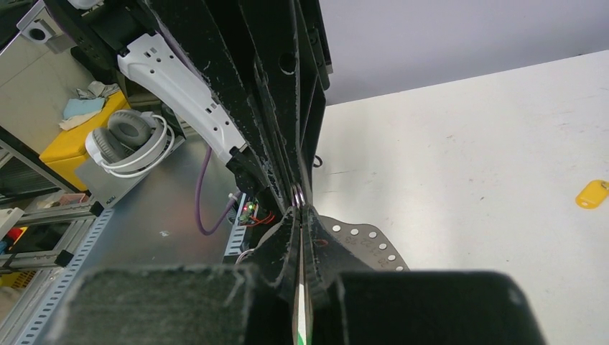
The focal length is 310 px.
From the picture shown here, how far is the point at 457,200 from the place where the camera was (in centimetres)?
44.6

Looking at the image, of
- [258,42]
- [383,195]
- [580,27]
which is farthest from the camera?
[580,27]

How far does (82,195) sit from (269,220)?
7.561ft

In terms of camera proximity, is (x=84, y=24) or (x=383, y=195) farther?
(x=383, y=195)

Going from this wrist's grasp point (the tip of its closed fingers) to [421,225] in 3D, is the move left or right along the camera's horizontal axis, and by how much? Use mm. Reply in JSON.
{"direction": "right", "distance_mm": 166}

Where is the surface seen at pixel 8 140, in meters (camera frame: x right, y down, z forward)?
(-1.926, -0.225, 1.995)

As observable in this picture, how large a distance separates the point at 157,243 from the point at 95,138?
1.137ft

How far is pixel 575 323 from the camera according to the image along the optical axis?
1.027 ft

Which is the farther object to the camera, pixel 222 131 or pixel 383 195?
pixel 383 195

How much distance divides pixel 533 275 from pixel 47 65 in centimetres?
291.5

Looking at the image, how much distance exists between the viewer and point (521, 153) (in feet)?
1.519

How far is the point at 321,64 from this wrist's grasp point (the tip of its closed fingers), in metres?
0.087

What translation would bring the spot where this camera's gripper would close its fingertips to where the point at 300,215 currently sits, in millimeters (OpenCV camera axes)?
(-1, -1, -24)

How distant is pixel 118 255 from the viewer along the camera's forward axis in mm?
597

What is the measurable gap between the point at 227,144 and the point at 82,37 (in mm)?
215

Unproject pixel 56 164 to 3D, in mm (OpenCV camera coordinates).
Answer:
(-1702, -75, 2099)

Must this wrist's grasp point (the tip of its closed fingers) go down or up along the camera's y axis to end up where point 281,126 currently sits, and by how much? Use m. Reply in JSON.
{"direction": "up", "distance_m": 0.041}

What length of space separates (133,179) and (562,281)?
79.2 centimetres

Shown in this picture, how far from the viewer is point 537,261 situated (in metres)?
0.360

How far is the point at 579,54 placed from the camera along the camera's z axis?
58.9cm

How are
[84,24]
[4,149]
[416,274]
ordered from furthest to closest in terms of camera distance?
[4,149] > [84,24] > [416,274]

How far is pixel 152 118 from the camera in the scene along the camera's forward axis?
2.579 ft

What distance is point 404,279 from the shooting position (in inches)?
1.28

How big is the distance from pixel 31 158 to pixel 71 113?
0.408 meters

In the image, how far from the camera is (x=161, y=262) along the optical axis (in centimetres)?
54.8

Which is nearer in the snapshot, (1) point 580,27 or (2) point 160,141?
(1) point 580,27

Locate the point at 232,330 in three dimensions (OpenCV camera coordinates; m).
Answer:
(-0.007, 0.015, 0.030)
